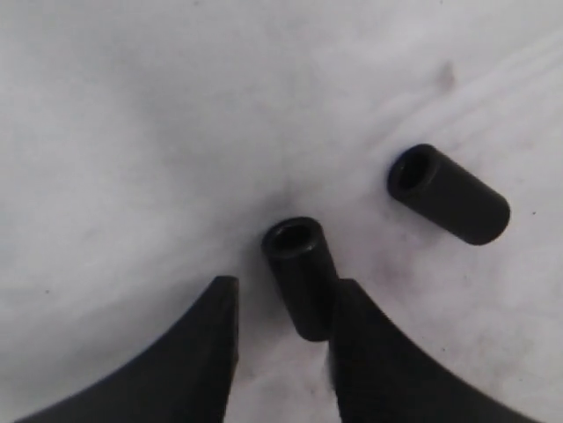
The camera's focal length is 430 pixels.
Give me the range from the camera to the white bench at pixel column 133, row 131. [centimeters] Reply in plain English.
The camera is separated from the white bench at pixel column 133, row 131 by 10.6cm.
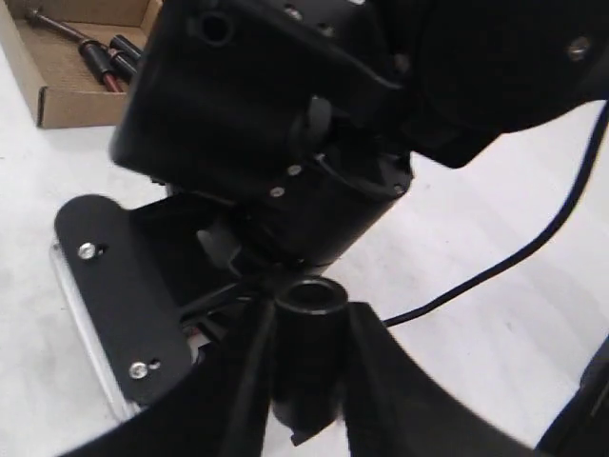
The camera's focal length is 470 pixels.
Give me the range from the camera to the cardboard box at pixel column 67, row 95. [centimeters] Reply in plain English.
The camera is separated from the cardboard box at pixel column 67, row 95 by 34.9cm.
